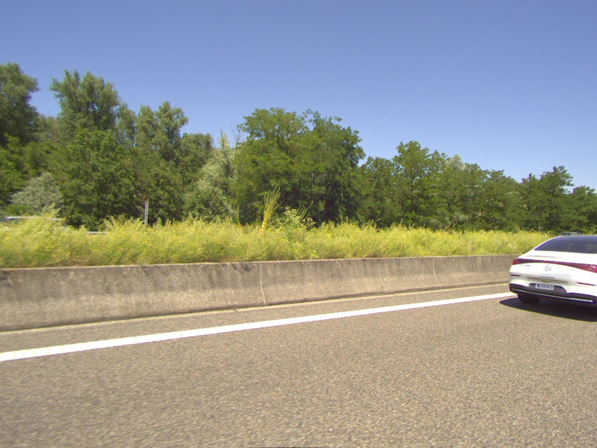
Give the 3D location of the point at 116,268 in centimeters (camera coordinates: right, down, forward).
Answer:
(-298, 70, 596)

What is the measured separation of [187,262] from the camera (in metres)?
6.59

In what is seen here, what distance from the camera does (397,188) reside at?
41.9 meters

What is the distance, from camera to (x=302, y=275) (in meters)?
7.79

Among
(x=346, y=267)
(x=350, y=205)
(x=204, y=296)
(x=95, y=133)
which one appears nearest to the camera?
(x=204, y=296)

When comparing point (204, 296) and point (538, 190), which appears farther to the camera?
point (538, 190)

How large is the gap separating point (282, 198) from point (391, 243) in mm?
26739

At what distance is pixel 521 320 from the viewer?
601cm

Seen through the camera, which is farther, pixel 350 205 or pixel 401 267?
pixel 350 205

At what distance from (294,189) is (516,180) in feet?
157

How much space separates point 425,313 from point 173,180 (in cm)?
4964

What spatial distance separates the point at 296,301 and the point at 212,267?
1.83m

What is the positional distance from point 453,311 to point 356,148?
34.6 meters

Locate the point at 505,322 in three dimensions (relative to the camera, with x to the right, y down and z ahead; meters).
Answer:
(3.32, 1.51, 5.93)

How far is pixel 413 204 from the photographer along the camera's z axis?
45615 millimetres

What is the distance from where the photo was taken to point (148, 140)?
208 ft

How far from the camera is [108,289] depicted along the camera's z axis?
582 centimetres

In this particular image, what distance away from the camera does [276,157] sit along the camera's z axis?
107 ft

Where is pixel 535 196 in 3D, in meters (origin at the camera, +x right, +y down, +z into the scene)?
(39.78, -4.34, 62.27)

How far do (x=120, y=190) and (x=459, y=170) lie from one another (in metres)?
46.7

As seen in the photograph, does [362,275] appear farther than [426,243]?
No

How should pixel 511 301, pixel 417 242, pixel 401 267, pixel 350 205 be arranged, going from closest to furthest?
1. pixel 511 301
2. pixel 401 267
3. pixel 417 242
4. pixel 350 205

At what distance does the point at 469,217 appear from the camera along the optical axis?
2163 inches
